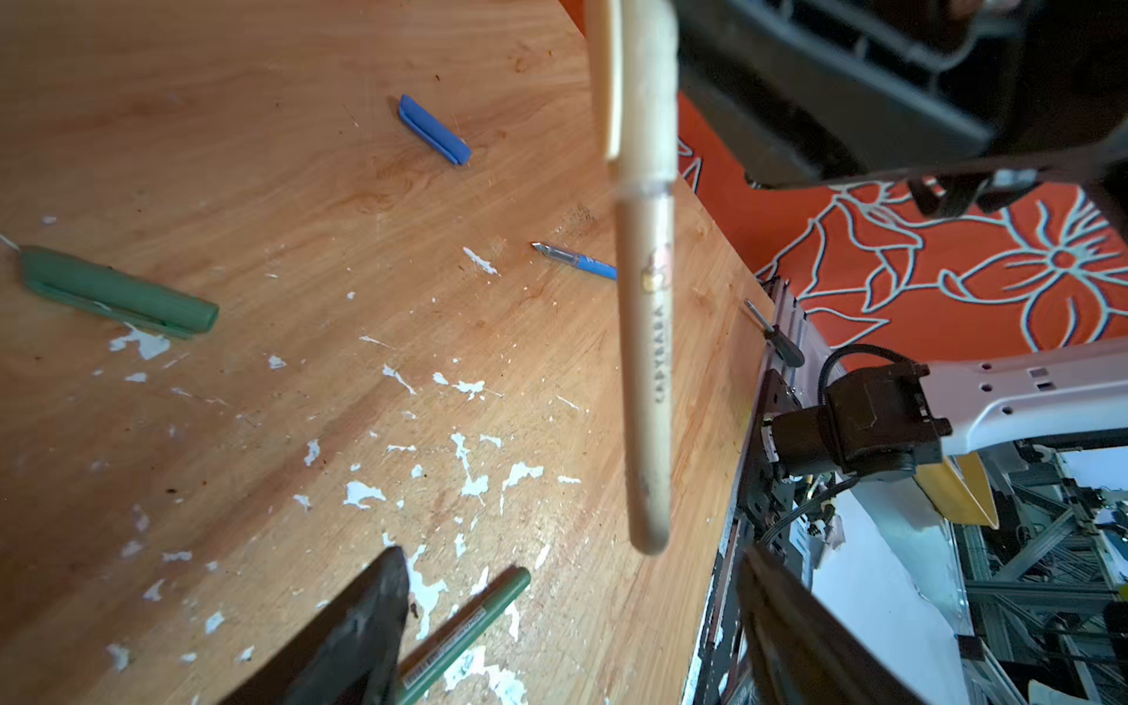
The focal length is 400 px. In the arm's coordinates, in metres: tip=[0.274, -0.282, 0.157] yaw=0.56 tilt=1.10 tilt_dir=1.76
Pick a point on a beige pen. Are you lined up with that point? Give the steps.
Beige pen: pixel (643, 366)
Where the gripper would land if lowered straight down: (403, 574)
Offset right in the image ≈ -0.009 m (measured in the arm's xy plane; from this camera angle, the point appears right of the landing spot)
Offset up in the image ≈ 0.031 m
Image right, in the arm's axes = (cos(yaw), sin(yaw)) = (cos(0.56), sin(0.56)) = (0.847, 0.531)
Image up, in the arm's axes = (-sin(yaw), cos(yaw)) = (-0.531, 0.847)
Move = offset right · image right + offset up · image up = -0.009 · (0.847, 0.531) + 0.031 · (-0.531, 0.847) = (-0.024, 0.021) m
New position = tip + move = (0.274, -0.282) + (-0.024, 0.021) = (0.250, -0.261) m
Distance to move = √((-0.024)² + 0.021²) = 0.032 m
Lined up (within 0.02 m)? 0.032 ≥ 0.02, so no
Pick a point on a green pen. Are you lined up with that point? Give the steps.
Green pen: pixel (463, 632)
Where the gripper would land if lowered straight down: (403, 574)
Offset right in the image ≈ 0.031 m
Offset up in the image ≈ -0.024 m
Image right, in the arm's axes = (cos(yaw), sin(yaw)) = (cos(0.56), sin(0.56)) = (0.847, 0.531)
Image up, in the arm's axes = (-sin(yaw), cos(yaw)) = (-0.531, 0.847)
Move = offset right · image right + offset up · image up = 0.031 · (0.847, 0.531) + (-0.024) · (-0.531, 0.847) = (0.039, -0.004) m
New position = tip + move = (0.274, -0.282) + (0.039, -0.004) = (0.313, -0.286) m
Distance to move = √(0.039² + (-0.004)²) = 0.039 m
Lined up (within 0.02 m)? 0.039 ≥ 0.02, so no
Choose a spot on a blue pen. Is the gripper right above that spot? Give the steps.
Blue pen: pixel (577, 260)
Where the gripper would land if lowered straight down: (403, 574)
Offset right in the image ≈ 0.099 m
Offset up in the image ≈ 0.222 m
Image right, in the arm's axes = (cos(yaw), sin(yaw)) = (cos(0.56), sin(0.56)) = (0.847, 0.531)
Image up, in the arm's axes = (-sin(yaw), cos(yaw)) = (-0.531, 0.847)
Move = offset right · image right + offset up · image up = 0.099 · (0.847, 0.531) + 0.222 · (-0.531, 0.847) = (-0.034, 0.241) m
New position = tip + move = (0.274, -0.282) + (-0.034, 0.241) = (0.240, -0.041) m
Distance to move = √((-0.034)² + 0.241²) = 0.243 m
Lined up (within 0.02 m)? 0.243 ≥ 0.02, so no
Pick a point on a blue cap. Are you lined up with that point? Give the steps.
Blue cap: pixel (433, 129)
Where the gripper would land if lowered straight down: (403, 574)
Offset right in the image ≈ -0.037 m (measured in the arm's xy plane; from this camera angle, the point appears right of the landing spot)
Offset up in the image ≈ 0.269 m
Image right, in the arm's axes = (cos(yaw), sin(yaw)) = (cos(0.56), sin(0.56)) = (0.847, 0.531)
Image up, in the arm's axes = (-sin(yaw), cos(yaw)) = (-0.531, 0.847)
Move = offset right · image right + offset up · image up = -0.037 · (0.847, 0.531) + 0.269 · (-0.531, 0.847) = (-0.174, 0.208) m
New position = tip + move = (0.274, -0.282) + (-0.174, 0.208) = (0.100, -0.074) m
Distance to move = √((-0.174)² + 0.208²) = 0.271 m
Lined up (within 0.02 m)? 0.271 ≥ 0.02, so no
